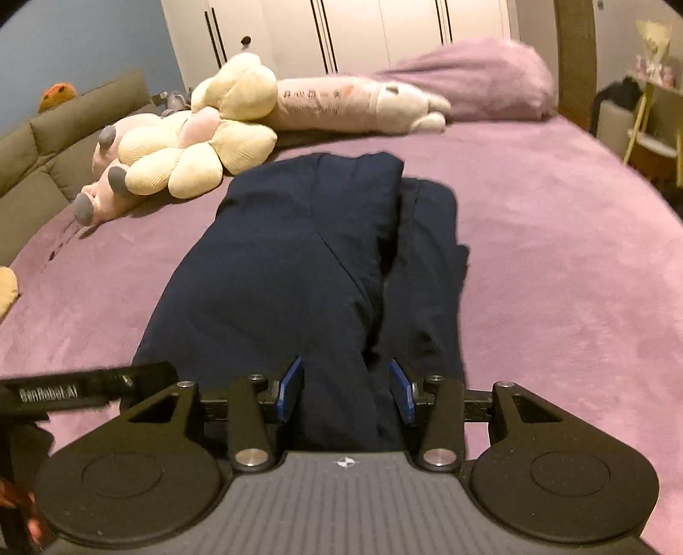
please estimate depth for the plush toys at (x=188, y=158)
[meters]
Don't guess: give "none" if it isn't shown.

0.673m

